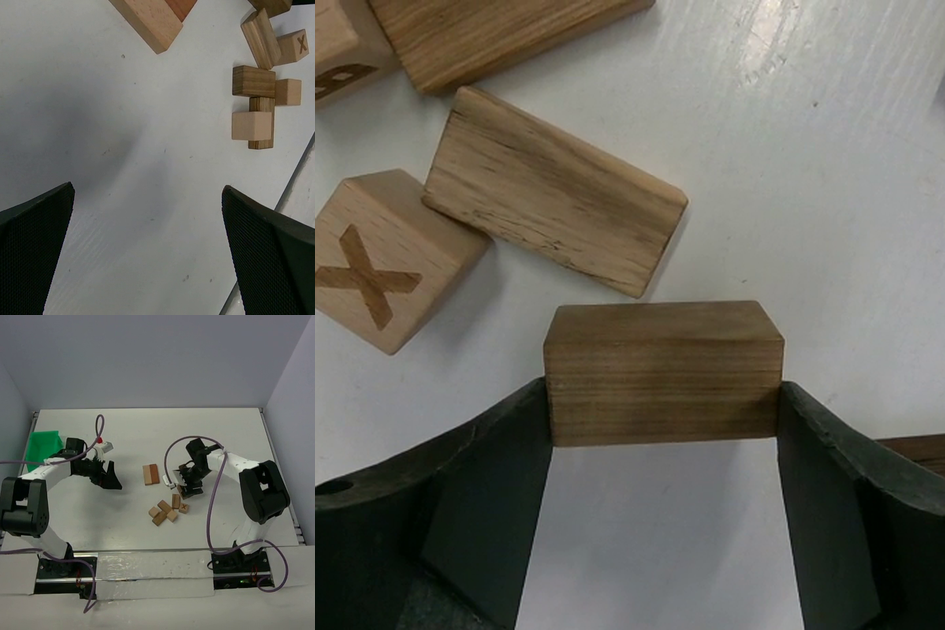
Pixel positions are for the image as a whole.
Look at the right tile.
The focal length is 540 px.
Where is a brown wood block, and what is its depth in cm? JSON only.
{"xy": [663, 372], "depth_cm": 13.3}
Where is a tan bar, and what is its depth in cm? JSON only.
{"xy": [553, 191], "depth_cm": 13.1}
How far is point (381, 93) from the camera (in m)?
0.133
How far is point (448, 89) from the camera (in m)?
0.128
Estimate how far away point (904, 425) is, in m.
0.181
